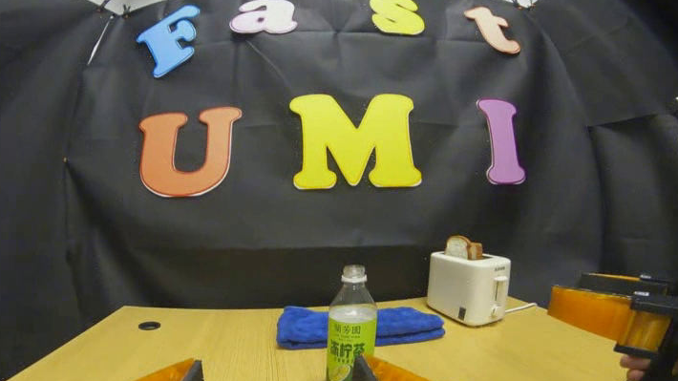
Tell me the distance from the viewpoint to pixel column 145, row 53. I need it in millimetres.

788 millimetres

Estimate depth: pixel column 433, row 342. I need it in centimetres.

48.9 centimetres

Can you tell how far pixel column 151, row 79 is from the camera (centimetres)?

77.3 centimetres

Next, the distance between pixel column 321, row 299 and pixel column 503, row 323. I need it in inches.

18.1 inches

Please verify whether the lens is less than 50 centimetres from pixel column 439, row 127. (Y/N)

N

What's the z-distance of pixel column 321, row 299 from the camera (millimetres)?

728 millimetres

